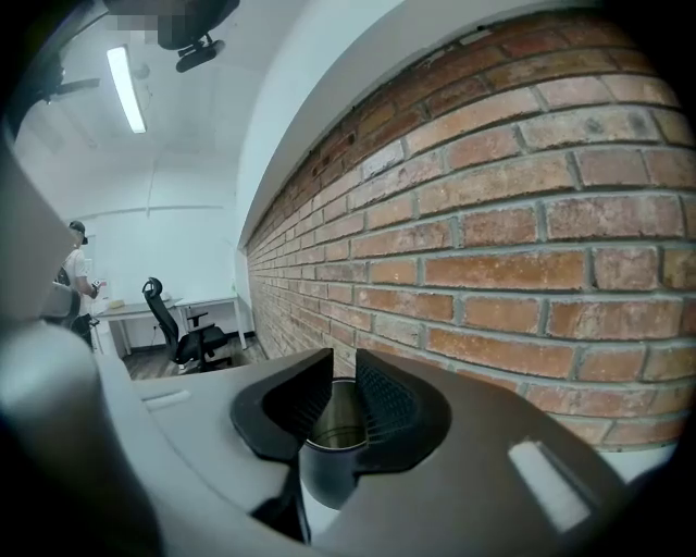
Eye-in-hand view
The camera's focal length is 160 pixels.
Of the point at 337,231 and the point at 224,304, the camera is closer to the point at 337,231.
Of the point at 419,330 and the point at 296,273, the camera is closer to the point at 419,330.
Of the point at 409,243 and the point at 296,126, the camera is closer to the point at 409,243.
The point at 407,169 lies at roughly 26 cm from the camera.
